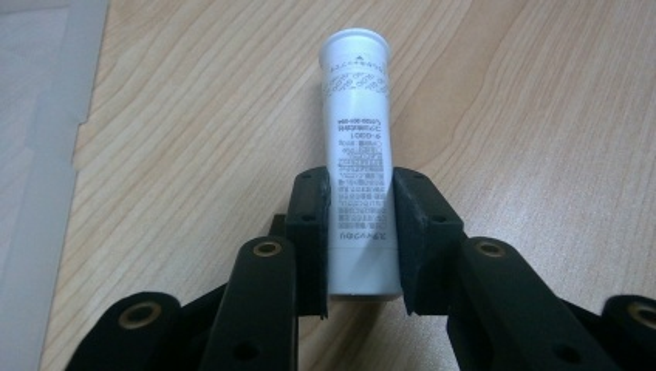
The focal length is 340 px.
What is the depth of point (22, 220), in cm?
11.8
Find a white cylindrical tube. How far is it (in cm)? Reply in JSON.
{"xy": [362, 254], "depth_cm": 8.8}
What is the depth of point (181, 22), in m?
0.157
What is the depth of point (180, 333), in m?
0.060
